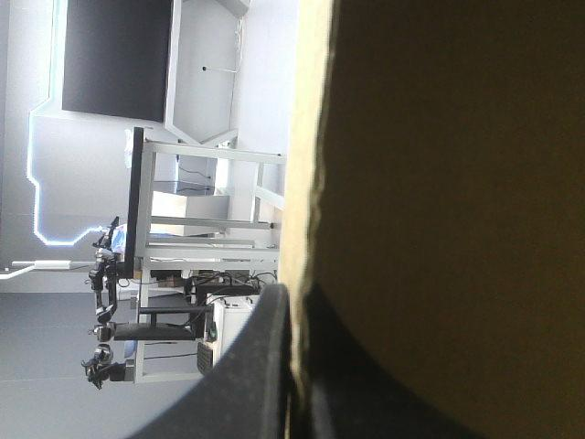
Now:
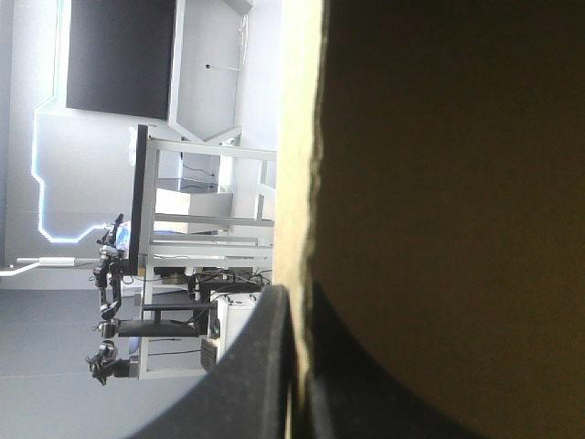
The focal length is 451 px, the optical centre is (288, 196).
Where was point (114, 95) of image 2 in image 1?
[110, 97]
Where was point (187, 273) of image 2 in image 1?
[184, 275]
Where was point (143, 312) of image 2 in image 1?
[140, 315]
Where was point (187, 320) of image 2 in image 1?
[184, 323]
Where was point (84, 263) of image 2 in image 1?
[79, 266]
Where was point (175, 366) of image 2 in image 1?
[172, 369]
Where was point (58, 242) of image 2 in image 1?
[54, 245]
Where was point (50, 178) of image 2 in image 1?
[46, 181]
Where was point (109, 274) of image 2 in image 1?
[105, 277]
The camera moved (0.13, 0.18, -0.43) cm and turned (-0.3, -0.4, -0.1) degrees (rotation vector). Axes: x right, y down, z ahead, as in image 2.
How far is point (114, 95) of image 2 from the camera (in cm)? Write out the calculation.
Match in image 1: (110, 97)
Lens distortion: small
Without the rotation = (110, 97) rotated by (0.3, 0.4, 0.1) degrees = (114, 94)
Shift in y = 94 − 95 = -1 px, too small to triangulate
Depth ≈ 447.9 cm
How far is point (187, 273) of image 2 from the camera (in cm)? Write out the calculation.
Match in image 1: (184, 275)
Lens distortion: small
Without the rotation = (184, 275) rotated by (0.3, 0.4, 0.1) degrees = (187, 272)
Shift in y = 272 − 273 = -1 px, too small to triangulate
Depth ≈ 303.8 cm
